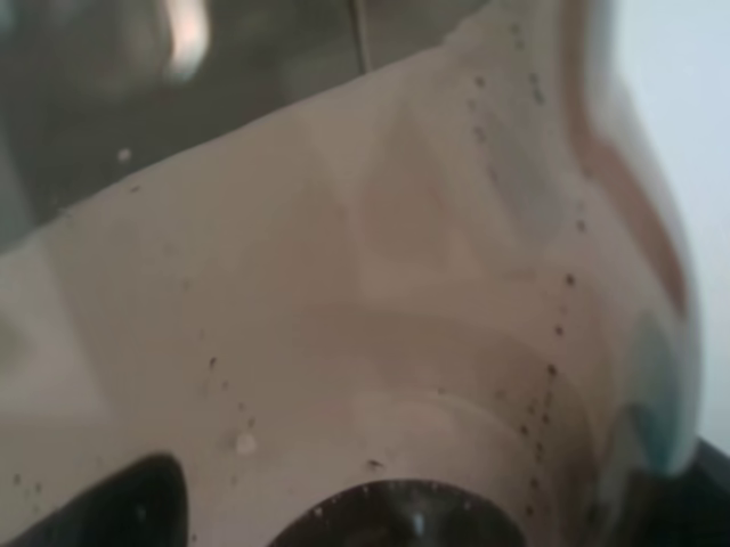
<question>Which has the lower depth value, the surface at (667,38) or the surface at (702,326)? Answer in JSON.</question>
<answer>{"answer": "surface at (702,326)"}</answer>
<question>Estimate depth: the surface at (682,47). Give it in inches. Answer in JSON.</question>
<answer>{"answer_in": 13.0}</answer>
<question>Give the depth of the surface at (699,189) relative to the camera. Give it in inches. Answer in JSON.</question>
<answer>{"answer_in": 10.9}</answer>
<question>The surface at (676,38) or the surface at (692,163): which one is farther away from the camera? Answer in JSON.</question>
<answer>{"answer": "surface at (676,38)"}</answer>
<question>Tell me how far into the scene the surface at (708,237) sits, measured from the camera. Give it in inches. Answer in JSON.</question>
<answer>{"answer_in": 10.3}</answer>
